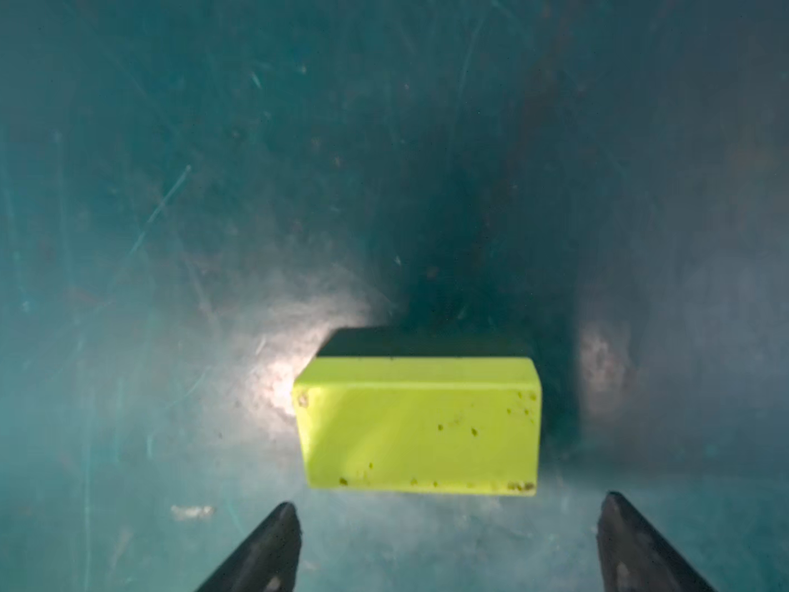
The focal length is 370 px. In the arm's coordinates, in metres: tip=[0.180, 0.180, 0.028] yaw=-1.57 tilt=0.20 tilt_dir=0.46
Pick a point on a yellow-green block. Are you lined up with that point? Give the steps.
Yellow-green block: pixel (408, 424)
Going straight down, the gripper lands at: (436, 501)
Gap right in the picture ~ -0.007 m
Gap up in the picture ~ 0.021 m
Picture right, in the arm's axes = (cos(yaw), sin(yaw)) = (cos(-1.57), sin(-1.57)) = (0.001, -1.000)
Picture up, in the arm's axes = (-sin(yaw), cos(yaw)) = (1.000, 0.001)
Move = gap right * picture right + gap up * picture up = -0.007 * (0.001, -1.000) + 0.021 * (1.000, 0.001) = (0.021, 0.007) m
Goal = tip + move = (0.180, 0.180) + (0.021, 0.007) = (0.201, 0.187) m
Length of the move = sqrt(0.021**2 + 0.007**2) = 0.022 m
Lined up (within 0.02 m)? 0.022 >= 0.02, so no
